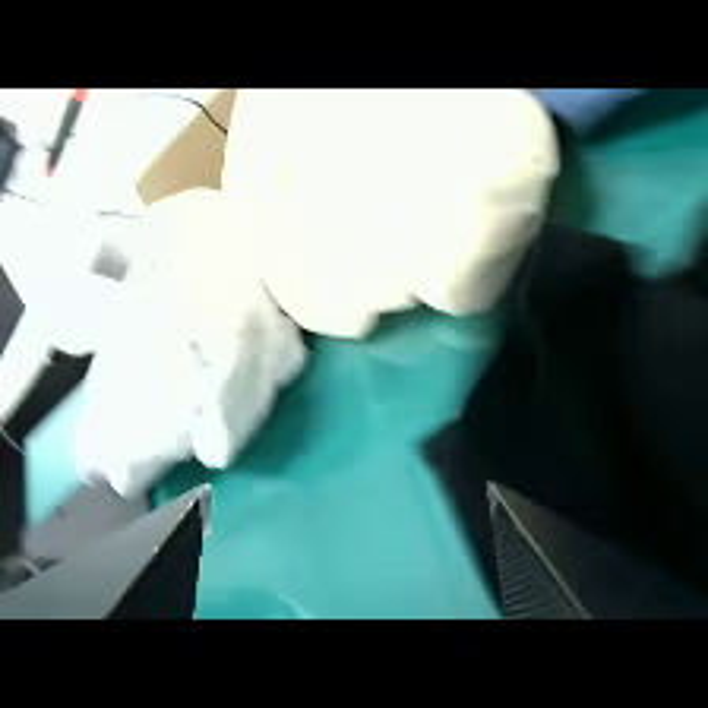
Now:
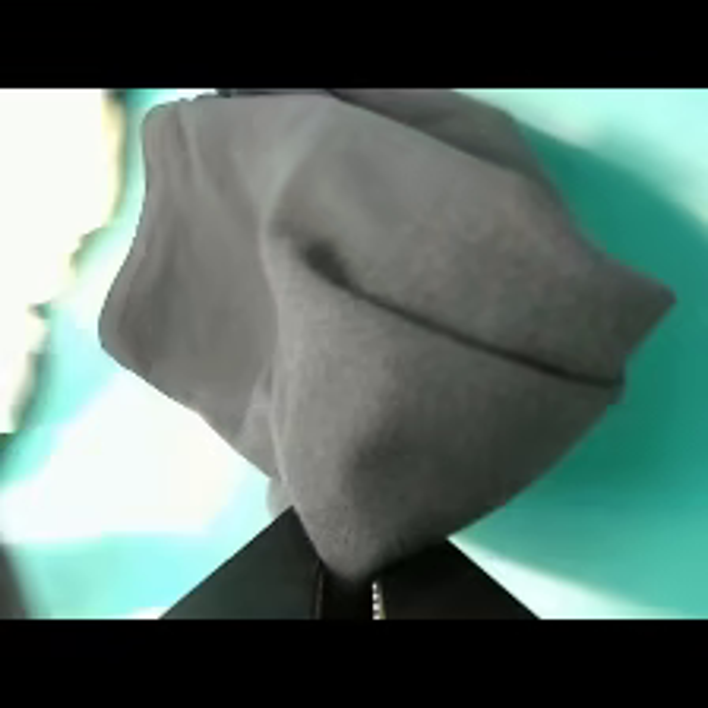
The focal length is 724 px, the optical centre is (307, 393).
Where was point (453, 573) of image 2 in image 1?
on the gripper
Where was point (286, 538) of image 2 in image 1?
on the gripper
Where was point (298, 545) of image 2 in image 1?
on the gripper
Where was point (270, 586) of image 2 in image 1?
on the gripper
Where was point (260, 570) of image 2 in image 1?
on the gripper
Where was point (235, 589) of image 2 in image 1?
on the gripper
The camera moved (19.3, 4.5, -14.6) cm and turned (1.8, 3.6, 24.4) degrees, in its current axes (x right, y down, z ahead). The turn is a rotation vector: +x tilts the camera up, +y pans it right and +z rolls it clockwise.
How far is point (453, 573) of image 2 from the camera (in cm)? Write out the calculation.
In image 1: it moves with the camera, so can't triangulate
Depth by eye ≈ 11.9 cm
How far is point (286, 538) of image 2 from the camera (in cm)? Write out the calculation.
In image 1: it moves with the camera, so can't triangulate
Depth by eye ≈ 13.4 cm
